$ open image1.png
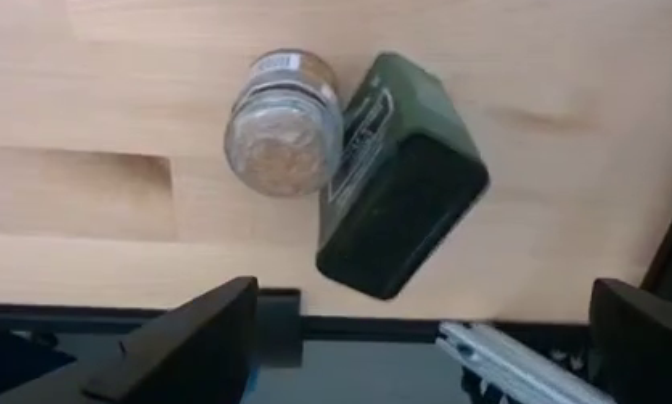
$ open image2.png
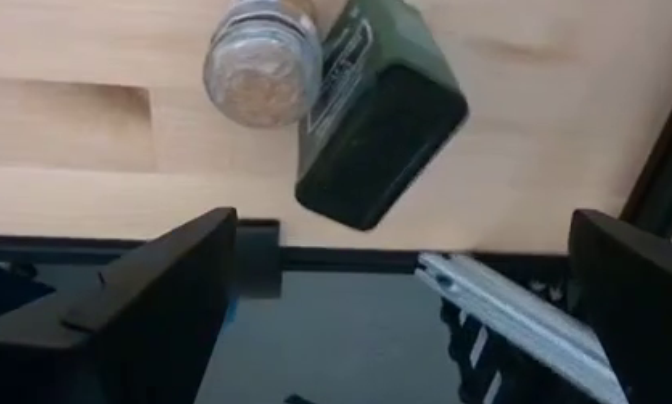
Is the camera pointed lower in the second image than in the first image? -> yes
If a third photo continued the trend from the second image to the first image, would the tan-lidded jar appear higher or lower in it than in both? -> lower
